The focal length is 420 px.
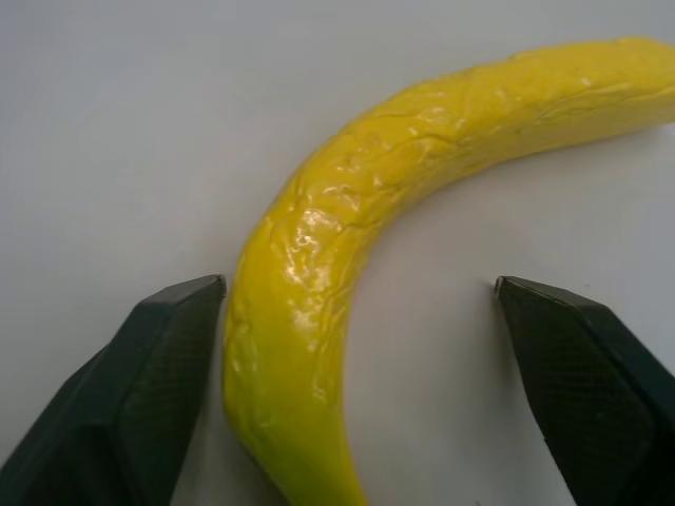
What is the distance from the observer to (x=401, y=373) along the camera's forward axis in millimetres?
97

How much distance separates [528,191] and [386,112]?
5.7 centimetres

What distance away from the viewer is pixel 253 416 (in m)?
0.066

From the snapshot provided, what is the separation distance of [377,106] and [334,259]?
0.034 m

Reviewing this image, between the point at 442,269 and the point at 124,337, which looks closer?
the point at 124,337

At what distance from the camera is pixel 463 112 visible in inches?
3.21

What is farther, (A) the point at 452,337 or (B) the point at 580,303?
(A) the point at 452,337

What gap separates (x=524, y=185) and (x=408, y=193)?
5.1 centimetres

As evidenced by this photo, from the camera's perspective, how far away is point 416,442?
9.0 centimetres

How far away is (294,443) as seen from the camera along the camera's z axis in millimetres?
65

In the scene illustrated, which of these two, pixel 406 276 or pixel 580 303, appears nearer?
pixel 580 303

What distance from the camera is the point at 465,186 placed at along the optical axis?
0.378 ft

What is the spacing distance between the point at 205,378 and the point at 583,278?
96mm

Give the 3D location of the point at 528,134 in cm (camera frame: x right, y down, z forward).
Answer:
(4.4, -2.6, 9.2)

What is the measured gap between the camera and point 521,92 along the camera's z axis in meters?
0.084

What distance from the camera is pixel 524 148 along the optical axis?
10.0 centimetres

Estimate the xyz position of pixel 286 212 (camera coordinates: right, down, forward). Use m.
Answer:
(-0.008, -0.007, 0.075)

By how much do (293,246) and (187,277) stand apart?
0.143ft

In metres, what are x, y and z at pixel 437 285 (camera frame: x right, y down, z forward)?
(0.027, 0.008, 0.105)

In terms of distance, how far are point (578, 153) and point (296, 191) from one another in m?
0.093

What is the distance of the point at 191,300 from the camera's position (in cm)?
7.5
